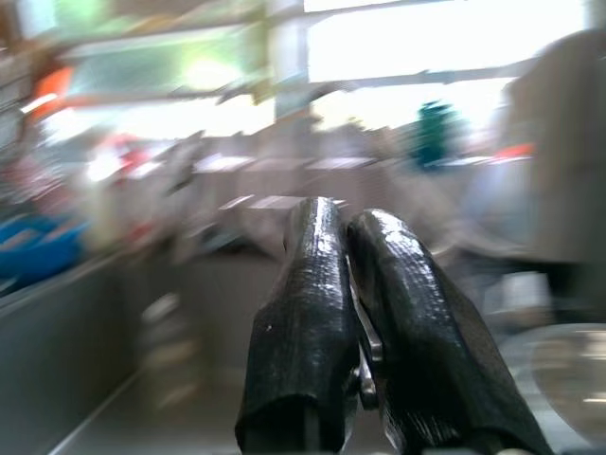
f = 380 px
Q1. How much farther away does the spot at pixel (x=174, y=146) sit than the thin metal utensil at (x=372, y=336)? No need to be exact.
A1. 65 cm

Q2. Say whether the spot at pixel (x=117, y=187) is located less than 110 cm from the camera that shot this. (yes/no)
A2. yes

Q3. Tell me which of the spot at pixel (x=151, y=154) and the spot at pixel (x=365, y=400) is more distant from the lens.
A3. the spot at pixel (x=151, y=154)

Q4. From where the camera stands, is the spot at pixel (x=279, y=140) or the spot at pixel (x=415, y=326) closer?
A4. the spot at pixel (x=415, y=326)

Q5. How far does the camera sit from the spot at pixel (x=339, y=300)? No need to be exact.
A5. 6 cm

